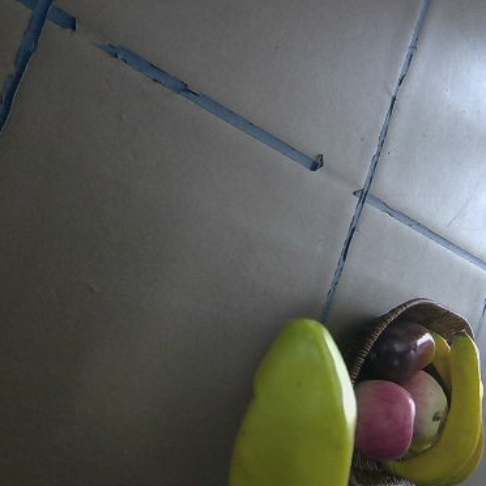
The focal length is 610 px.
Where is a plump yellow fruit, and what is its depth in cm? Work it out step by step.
Pixel: (434, 467)
Edge pixels: (416, 483), (479, 367)
Size in the image = √((479 − 416)² + (483 − 367)²) = 132 px
Real size ≈ 14.9 cm
Depth = focal length × real size ÷ size in the image = 610 × 14.9 ÷ 132 = 68.9 cm
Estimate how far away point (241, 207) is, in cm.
53.2
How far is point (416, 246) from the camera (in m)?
0.76
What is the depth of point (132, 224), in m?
0.46
